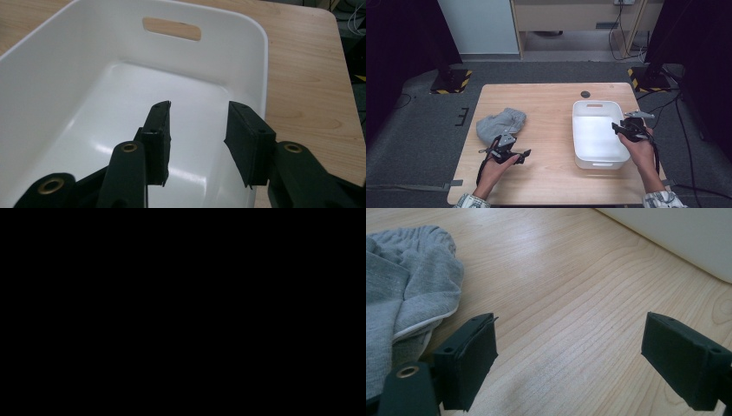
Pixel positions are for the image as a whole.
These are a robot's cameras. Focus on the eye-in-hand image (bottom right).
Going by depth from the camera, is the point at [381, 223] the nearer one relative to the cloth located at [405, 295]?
Nope

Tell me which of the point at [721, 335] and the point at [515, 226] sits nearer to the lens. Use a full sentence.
Comparing how far the point at [721, 335] and the point at [515, 226] are from the camera, the nearer is the point at [721, 335].

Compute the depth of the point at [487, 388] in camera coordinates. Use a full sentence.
Seen from the camera, the point at [487, 388] lies at a depth of 0.135 metres.

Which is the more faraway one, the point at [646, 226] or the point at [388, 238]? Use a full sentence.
Of the point at [646, 226] and the point at [388, 238], the more remote from the camera is the point at [646, 226].

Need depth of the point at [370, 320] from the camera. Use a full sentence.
From the viewpoint of this photo, the point at [370, 320] is 0.102 metres away.

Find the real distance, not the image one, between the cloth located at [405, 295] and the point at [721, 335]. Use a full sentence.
The segment joining the cloth located at [405, 295] and the point at [721, 335] has a length of 0.268 metres.

